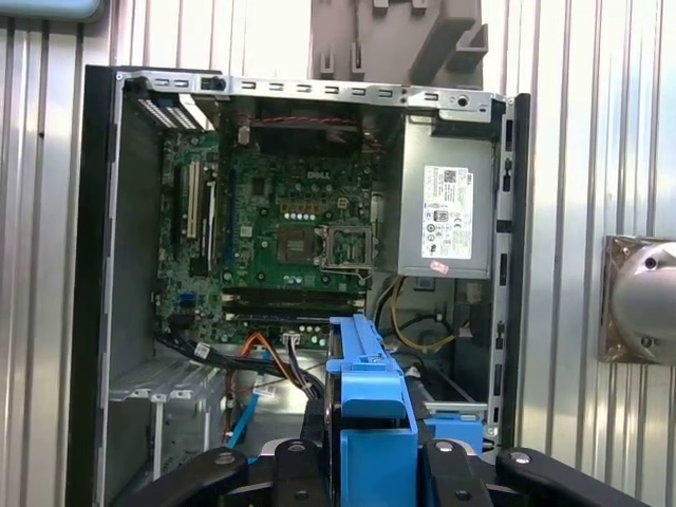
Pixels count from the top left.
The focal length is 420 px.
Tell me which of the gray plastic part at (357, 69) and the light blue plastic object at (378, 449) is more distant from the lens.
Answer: The gray plastic part.
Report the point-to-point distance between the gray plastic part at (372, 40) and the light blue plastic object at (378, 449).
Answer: 50.4 cm.
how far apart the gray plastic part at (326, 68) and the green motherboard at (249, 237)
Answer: 21.8 cm.
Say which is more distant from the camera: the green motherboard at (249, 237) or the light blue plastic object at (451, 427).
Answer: The green motherboard.
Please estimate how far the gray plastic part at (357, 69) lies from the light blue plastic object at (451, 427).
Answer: 39.1 cm.
